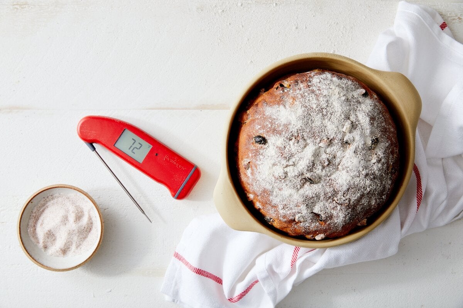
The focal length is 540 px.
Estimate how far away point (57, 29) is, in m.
0.646
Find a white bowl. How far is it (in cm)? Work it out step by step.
Location: (37, 250)
Edge pixels: (42, 188), (66, 270)
Span in pixels = √((66 − 42)² + (270 − 188)²) = 85 px
Physical span ≈ 10.1 cm
Depth = focal length × physical span / span in pixels = 540 × 10.1 / 85 = 64.2 cm
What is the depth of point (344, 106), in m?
0.509
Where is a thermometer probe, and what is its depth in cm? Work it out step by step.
Location: (140, 154)
Edge pixels: (81, 120), (194, 185)
Span in pixels = √((194 − 81)² + (185 − 120)²) = 130 px
Physical span ≈ 15.3 cm
Depth = focal length × physical span / span in pixels = 540 × 15.3 / 130 = 63.6 cm
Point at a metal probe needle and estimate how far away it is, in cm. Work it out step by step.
Location: (117, 180)
Edge pixels: (86, 142), (152, 222)
Span in pixels = √((152 − 86)² + (222 − 142)²) = 104 px
Physical span ≈ 12.2 cm
Depth = focal length × physical span / span in pixels = 540 × 12.2 / 104 = 63.3 cm
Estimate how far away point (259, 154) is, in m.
0.514
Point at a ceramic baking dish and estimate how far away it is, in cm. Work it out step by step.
Location: (305, 62)
Edge pixels: (218, 210), (409, 81)
Span in pixels = √((409 − 218)² + (210 − 81)²) = 230 px
Physical span ≈ 22.9 cm
Depth = focal length × physical span / span in pixels = 540 × 22.9 / 230 = 53.8 cm
